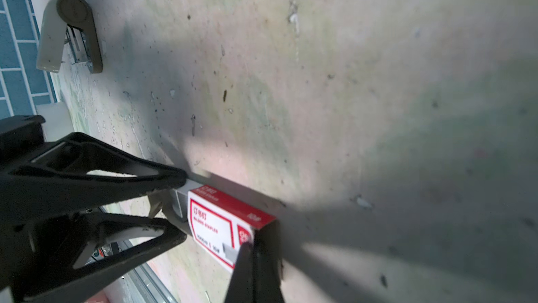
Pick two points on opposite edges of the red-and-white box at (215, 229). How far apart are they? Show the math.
True size ~ 3.0 cm
Opposite edges: (201, 246), (242, 201)
Apparent size = sqrt((242 - 201)**2 + (246 - 201)**2) = 61 px
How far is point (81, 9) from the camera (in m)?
0.215
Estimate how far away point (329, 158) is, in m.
0.074
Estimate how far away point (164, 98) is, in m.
0.148
